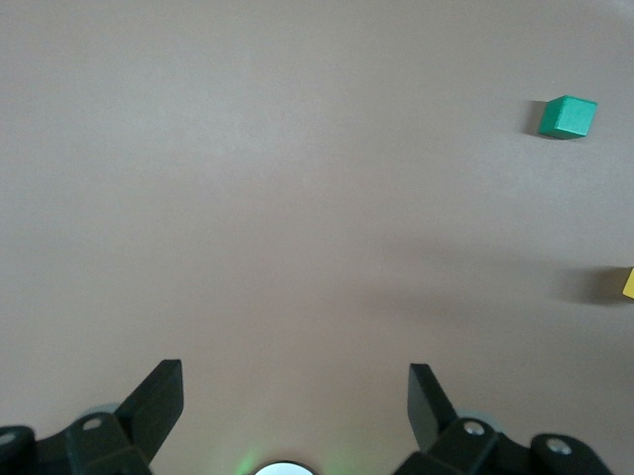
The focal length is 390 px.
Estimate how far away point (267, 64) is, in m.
0.60
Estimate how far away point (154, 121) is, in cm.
62.7
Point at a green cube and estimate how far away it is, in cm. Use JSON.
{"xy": [569, 114], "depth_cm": 55.4}
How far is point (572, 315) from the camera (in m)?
0.65
